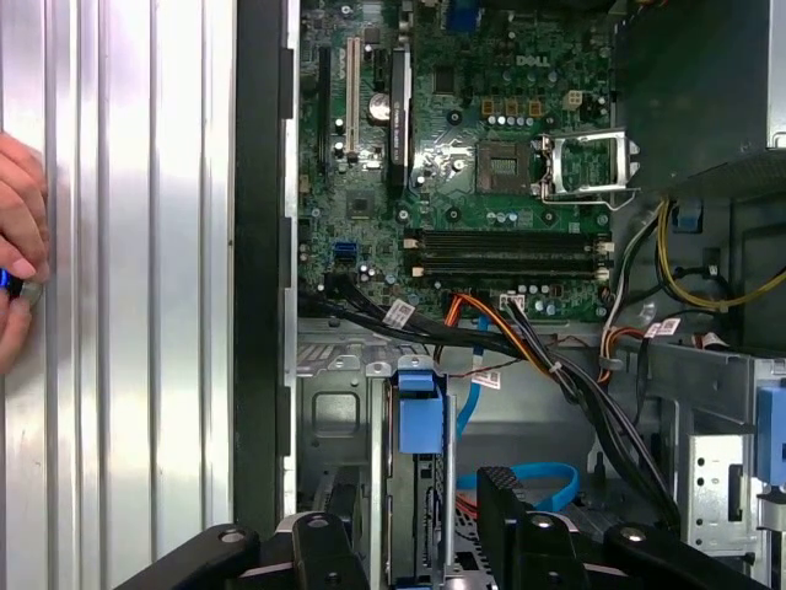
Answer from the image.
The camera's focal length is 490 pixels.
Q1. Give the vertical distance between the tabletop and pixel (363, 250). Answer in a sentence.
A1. Its height is 2.0 centimetres.

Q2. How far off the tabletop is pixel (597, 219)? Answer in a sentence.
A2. Its height is 1.6 centimetres.

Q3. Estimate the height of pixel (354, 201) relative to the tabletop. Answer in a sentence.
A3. Its height is 2.0 centimetres.

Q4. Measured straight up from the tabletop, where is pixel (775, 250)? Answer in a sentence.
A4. Its height is 4.8 centimetres.

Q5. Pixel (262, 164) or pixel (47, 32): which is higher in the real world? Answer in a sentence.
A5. It's pixel (262, 164).

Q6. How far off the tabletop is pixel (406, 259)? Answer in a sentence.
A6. Its height is 2.3 centimetres.

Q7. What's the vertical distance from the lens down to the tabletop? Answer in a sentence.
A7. It's 39.3 centimetres up.

